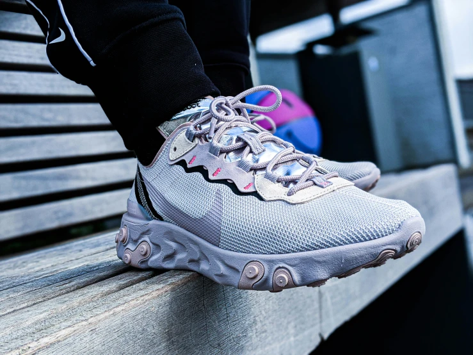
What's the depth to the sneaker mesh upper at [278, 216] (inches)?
22.4
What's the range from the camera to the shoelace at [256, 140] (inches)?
23.9
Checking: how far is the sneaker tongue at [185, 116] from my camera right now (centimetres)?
63.1
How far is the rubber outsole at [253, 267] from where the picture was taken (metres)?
0.561
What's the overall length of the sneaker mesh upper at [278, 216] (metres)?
0.243
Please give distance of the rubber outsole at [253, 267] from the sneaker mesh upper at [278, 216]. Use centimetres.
5.0
